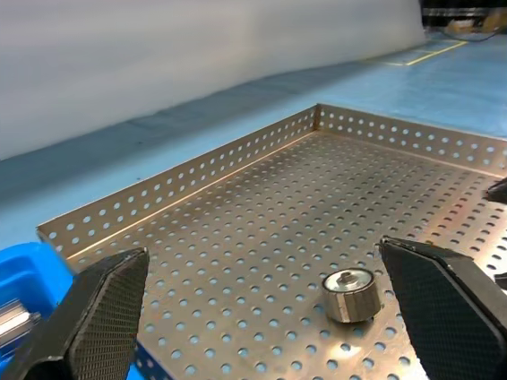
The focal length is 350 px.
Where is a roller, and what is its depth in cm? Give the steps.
Pixel: (350, 294)
Edges: (323, 301), (377, 290)
Size in the image = sqrt((377 - 323)**2 + (301 - 290)**2) = 55 px
Actual size ~ 3.5 cm
Distance = focal length * actual size / size in the image = 350 * 3.5 / 55 = 22.3 cm
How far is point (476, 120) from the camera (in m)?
0.515
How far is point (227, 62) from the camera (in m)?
0.664
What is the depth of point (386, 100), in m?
0.609
